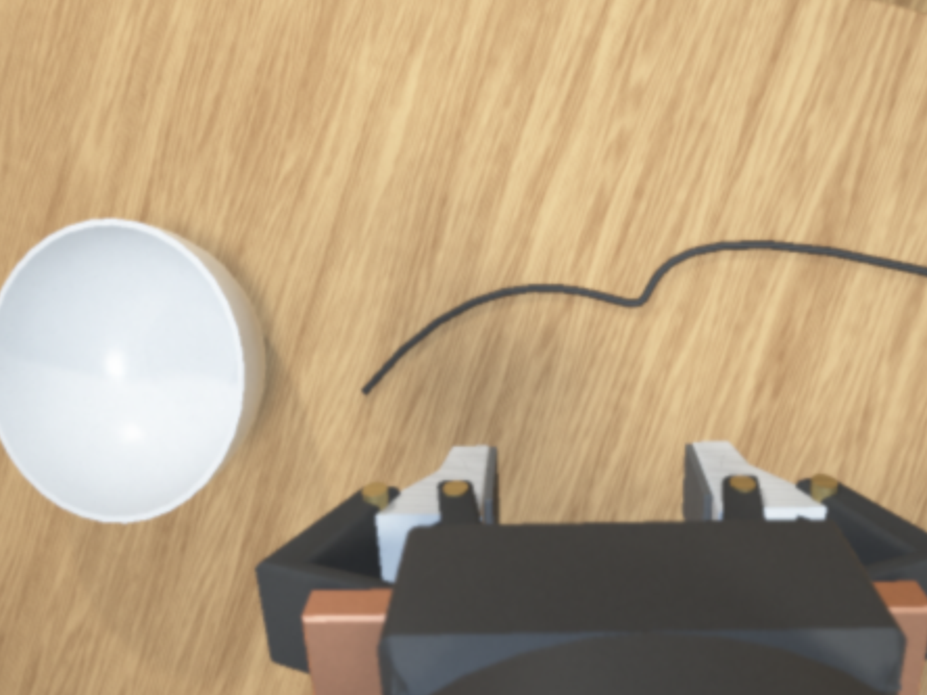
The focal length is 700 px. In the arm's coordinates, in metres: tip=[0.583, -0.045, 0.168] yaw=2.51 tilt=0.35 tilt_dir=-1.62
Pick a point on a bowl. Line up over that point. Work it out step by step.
Bowl: at (122, 368)
Going straight down, the gripper lands at: (645, 340)
Offset right in the picture: about -0.329 m
Offset up in the picture: about -0.020 m
Picture right, in the arm's axes = (cos(yaw), sin(yaw)) = (cos(2.51), sin(2.51)) = (-0.807, 0.590)
Picture up, in the arm's axes = (-sin(yaw), cos(yaw)) = (-0.590, -0.807)
Move = offset right * picture right + offset up * picture up = -0.329 * (-0.807, 0.590) + (-0.020) * (-0.590, -0.807) = (0.277, -0.178) m
Goal = tip + move = (0.583, -0.045) + (0.277, -0.178) = (0.860, -0.223) m
Distance to move = sqrt(0.277^2 + (-0.178)^2) = 0.329 m
Lined up to begin with (within 0.02 m)? 0.329 >= 0.02, so no
